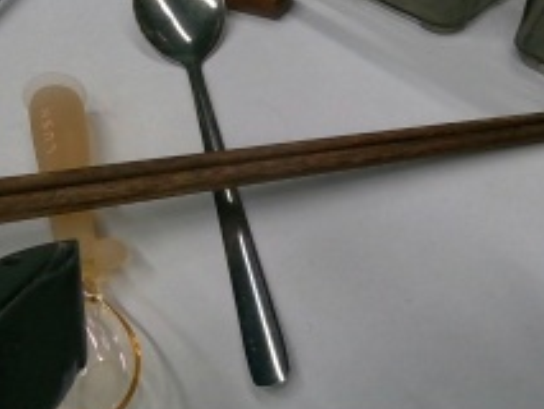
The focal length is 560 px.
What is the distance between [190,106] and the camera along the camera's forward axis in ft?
0.660

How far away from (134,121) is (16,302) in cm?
14.0

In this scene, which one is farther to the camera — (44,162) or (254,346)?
(44,162)

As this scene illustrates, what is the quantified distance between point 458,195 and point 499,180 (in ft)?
0.048

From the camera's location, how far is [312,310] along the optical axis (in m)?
0.147

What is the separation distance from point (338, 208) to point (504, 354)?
6.1cm

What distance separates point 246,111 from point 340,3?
73 millimetres

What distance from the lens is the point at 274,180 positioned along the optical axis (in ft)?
0.535

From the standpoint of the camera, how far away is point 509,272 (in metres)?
0.148

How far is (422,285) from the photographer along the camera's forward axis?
0.148 metres

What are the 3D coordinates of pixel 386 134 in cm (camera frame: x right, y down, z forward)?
(3.5, -2.1, 16.9)

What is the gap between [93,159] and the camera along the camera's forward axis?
0.620 feet

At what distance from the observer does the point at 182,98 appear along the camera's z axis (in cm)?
20.4

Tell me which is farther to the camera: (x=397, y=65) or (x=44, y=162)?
(x=397, y=65)

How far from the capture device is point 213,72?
212 mm

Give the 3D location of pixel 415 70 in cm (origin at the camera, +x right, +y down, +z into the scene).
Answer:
(5.3, -4.9, 20.3)

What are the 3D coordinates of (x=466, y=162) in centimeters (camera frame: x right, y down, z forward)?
(6.1, -1.3, 17.4)

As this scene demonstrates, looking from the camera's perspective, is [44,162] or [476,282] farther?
[44,162]

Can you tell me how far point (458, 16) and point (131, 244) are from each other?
147 mm

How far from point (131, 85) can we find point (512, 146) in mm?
137

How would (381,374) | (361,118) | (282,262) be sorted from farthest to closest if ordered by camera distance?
(361,118) > (282,262) > (381,374)

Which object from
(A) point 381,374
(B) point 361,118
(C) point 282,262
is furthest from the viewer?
(B) point 361,118

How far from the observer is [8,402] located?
0.214 ft
